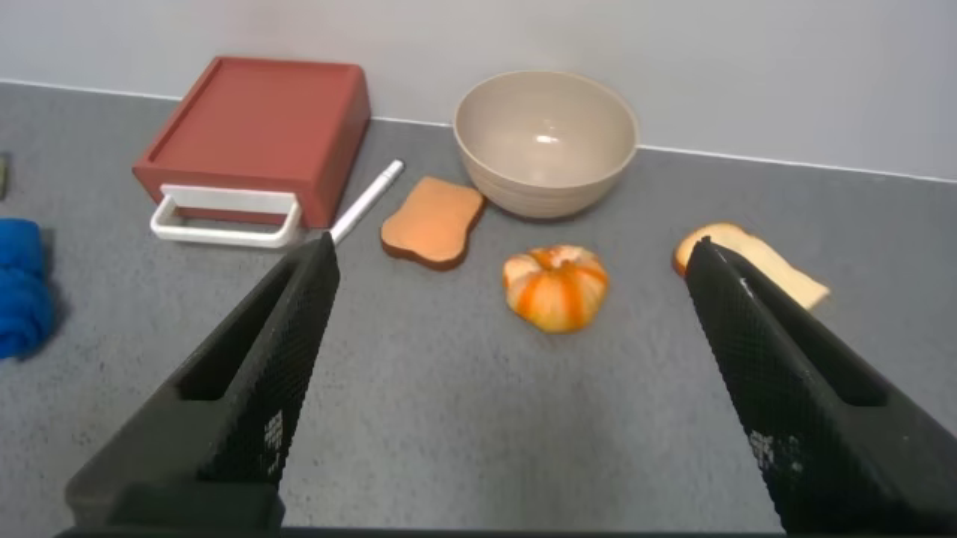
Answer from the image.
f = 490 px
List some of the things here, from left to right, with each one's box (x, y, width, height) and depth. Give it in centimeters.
red box: [133, 57, 238, 170]; 54.8 cm
toast slice: [381, 176, 103, 94]; 52.9 cm
beige bowl: [453, 72, 185, 146]; 60.4 cm
orange pumpkin: [504, 245, 105, 88]; 45.7 cm
toast slice: [673, 223, 157, 86]; 48.9 cm

